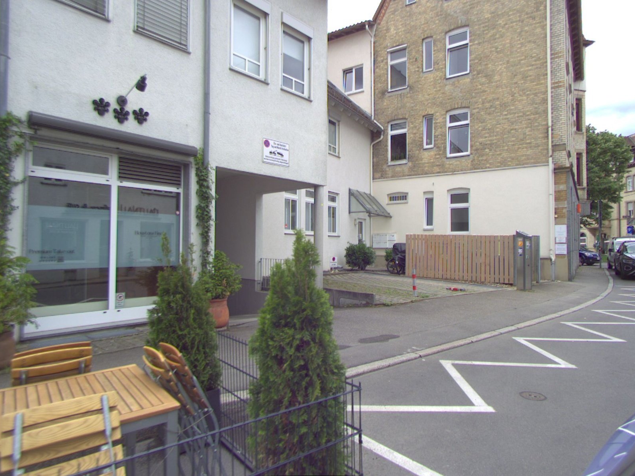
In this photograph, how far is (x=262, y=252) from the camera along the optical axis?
38.0 ft

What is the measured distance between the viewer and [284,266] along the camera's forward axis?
1310 centimetres

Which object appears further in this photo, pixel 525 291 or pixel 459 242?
pixel 459 242

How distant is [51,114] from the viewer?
545 centimetres

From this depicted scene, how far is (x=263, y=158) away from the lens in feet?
27.6

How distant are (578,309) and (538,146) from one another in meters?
8.55

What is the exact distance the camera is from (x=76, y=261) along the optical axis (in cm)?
600

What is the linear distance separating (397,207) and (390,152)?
8.53 ft

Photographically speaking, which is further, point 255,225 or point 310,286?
point 255,225

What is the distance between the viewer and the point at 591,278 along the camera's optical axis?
51.4 feet

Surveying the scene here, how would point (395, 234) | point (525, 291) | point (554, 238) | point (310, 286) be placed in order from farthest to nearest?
point (395, 234) > point (554, 238) > point (525, 291) > point (310, 286)

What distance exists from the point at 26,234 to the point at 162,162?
236cm

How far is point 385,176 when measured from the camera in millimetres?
18743

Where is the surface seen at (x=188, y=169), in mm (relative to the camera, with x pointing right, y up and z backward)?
(-2351, 1198, -7169)

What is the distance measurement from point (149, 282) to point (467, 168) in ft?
45.3

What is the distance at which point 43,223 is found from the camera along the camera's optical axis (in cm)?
570

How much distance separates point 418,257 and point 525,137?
6.43 metres

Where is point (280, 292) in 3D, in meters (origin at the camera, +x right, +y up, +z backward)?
(-1.01, -1.43, -10.79)

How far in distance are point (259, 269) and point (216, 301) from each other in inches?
93.3

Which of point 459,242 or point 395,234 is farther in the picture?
point 395,234

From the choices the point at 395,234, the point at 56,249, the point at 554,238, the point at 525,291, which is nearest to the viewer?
the point at 56,249

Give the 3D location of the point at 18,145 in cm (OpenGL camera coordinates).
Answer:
(-403, 120, -526)

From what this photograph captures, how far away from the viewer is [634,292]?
465 inches
